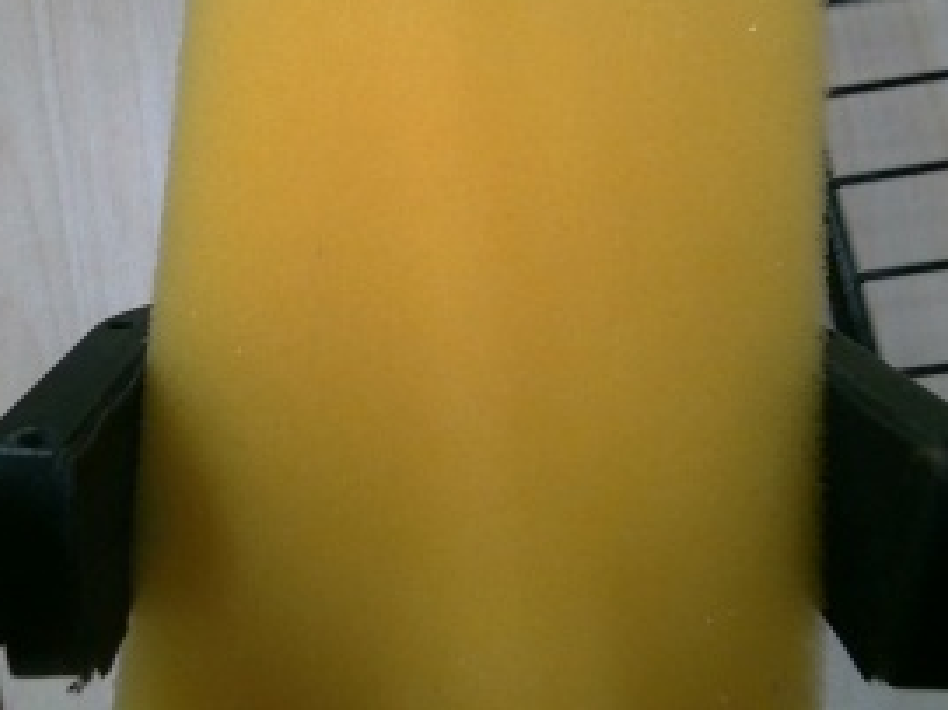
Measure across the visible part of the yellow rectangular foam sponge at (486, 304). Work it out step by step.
Physical span ≈ 6.6 cm
Opposite edges: (155, 299), (816, 310)
Span in pixels = √((816 - 155)² + (310 - 299)²) = 661 px
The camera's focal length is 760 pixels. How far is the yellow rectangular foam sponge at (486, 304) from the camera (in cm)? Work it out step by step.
Distance = focal length · physical span / span in pixels = 760 · 6.6 / 661 = 7.6 cm
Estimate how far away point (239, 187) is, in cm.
7.6
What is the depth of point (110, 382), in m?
0.07
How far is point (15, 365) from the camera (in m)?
0.18
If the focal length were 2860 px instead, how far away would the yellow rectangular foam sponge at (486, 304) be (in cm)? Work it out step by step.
Distance = focal length · physical span / span in pixels = 2860 · 6.6 / 661 = 28.6 cm
